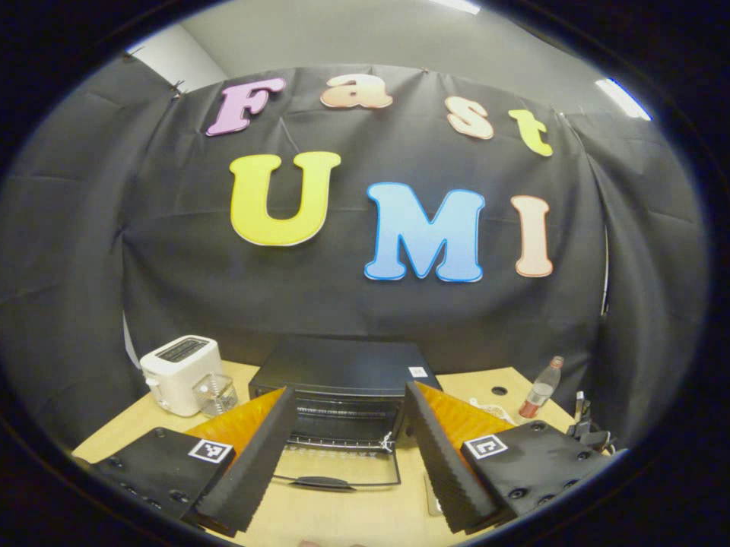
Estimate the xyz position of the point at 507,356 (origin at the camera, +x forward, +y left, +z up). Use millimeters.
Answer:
(744, -538, -343)

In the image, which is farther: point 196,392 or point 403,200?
point 403,200

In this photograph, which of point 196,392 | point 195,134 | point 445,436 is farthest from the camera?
point 195,134

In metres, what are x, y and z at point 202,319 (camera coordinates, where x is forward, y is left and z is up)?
(0.685, 0.553, -0.178)

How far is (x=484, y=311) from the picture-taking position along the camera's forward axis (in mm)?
714

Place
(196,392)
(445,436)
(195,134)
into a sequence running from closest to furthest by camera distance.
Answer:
(445,436), (196,392), (195,134)

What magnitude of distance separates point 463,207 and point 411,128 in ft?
1.107

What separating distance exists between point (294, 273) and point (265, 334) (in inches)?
9.73

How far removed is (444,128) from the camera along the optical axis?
2.110 ft

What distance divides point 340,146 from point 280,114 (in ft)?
0.893

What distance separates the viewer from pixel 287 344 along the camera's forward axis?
0.536 m

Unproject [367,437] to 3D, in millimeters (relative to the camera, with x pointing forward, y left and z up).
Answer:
(399, -14, -390)

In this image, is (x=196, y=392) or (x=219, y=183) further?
(x=219, y=183)

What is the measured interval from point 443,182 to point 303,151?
1.442 ft

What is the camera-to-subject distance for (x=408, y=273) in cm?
69.2

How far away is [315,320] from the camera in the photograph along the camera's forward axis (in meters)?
0.701

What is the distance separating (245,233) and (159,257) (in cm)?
38.8

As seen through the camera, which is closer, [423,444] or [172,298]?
[423,444]

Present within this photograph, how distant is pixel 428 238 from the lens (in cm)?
67.7

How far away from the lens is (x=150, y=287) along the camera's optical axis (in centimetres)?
65.3

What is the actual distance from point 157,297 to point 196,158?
1.979 feet

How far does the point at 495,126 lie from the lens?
0.650 m

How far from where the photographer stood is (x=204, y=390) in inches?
15.99
